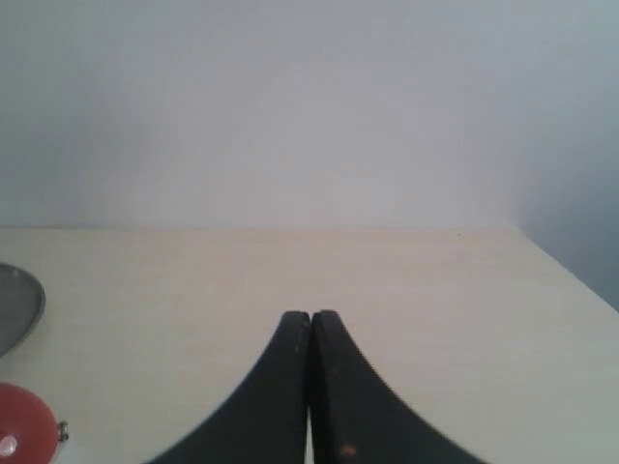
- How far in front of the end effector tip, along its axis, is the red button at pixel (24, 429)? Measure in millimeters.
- 47 millimeters along the approach axis.
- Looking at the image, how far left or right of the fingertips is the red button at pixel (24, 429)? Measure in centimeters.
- 11.2 centimeters left to line up with the red button at pixel (24, 429).
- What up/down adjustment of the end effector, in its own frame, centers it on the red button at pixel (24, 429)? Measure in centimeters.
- In the end effector's frame, the vertical correction needed to align with the red button at pixel (24, 429) is 7.2 centimeters down.
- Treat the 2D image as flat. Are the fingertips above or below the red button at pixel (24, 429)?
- In the 2D image, the fingertips are above the red button at pixel (24, 429).
